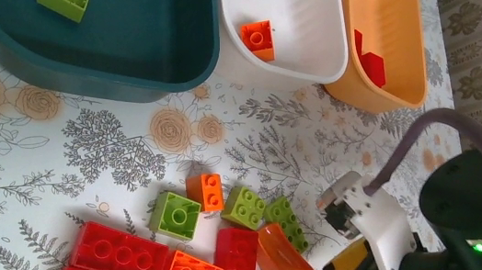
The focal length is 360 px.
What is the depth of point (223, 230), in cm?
32.3
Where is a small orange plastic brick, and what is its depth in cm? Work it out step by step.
Location: (204, 187)
Endpoints: (202, 174), (207, 211)
Apparent span = sqrt((207 - 202)**2 + (211 - 174)**2) = 37 px
Physical span ~ 3.1 cm
Depth = focal length * physical span / apparent span = 360 * 3.1 / 37 = 30.2 cm
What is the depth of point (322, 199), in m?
0.264
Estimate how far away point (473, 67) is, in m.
0.724
